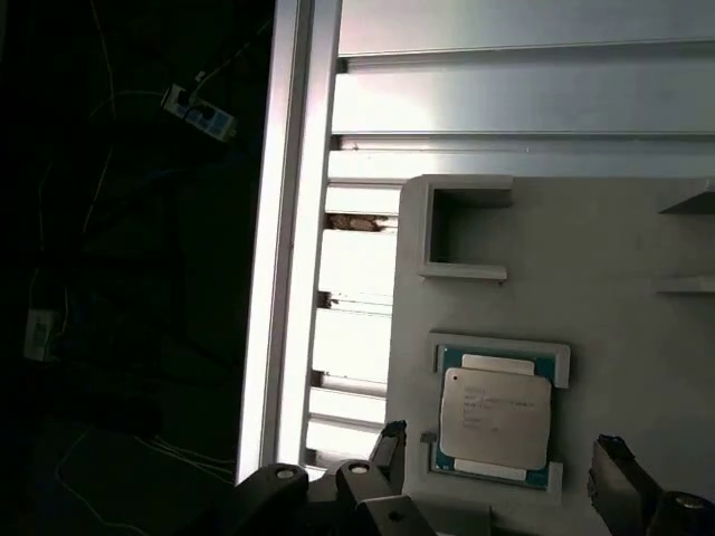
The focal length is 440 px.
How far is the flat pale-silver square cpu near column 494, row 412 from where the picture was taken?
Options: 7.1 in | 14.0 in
7.1 in
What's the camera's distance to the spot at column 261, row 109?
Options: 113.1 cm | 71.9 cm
113.1 cm
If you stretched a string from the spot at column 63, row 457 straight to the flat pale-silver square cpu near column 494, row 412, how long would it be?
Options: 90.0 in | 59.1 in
59.1 in
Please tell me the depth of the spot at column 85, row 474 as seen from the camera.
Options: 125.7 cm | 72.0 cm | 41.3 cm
125.7 cm
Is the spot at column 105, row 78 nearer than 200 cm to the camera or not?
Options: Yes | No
Yes
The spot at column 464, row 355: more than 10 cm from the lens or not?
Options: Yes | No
Yes
